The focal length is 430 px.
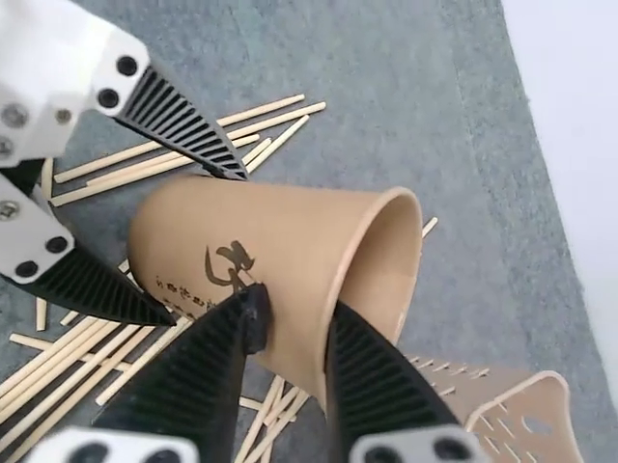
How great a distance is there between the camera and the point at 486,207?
40.6 cm

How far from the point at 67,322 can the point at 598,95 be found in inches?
19.40

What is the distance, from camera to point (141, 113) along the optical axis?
14.6cm

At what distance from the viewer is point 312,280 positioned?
0.126 metres

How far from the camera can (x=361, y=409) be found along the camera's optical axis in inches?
3.47

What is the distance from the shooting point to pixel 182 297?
167mm

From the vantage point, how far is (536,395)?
0.253 m

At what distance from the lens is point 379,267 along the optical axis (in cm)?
19.2

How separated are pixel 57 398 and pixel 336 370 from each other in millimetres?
235

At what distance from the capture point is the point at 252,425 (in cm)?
30.4

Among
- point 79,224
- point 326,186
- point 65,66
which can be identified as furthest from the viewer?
point 326,186

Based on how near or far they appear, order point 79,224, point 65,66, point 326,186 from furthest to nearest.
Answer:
point 326,186
point 79,224
point 65,66

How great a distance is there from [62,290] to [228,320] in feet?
0.242

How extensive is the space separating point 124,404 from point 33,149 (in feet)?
0.260

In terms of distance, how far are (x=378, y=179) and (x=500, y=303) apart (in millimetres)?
163

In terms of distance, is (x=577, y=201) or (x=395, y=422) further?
(x=577, y=201)

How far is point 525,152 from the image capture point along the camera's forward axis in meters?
0.433

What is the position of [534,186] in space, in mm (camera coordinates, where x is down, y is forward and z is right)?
(-45, 431, 214)

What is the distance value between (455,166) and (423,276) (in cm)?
10.7

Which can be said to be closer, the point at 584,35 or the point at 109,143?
the point at 109,143

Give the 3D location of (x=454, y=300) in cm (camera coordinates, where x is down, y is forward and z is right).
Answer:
(6.0, 38.1, 12.0)

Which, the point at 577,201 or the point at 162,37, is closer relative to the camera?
the point at 162,37

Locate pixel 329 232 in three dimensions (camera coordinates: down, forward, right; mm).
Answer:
(0, 130, 4)
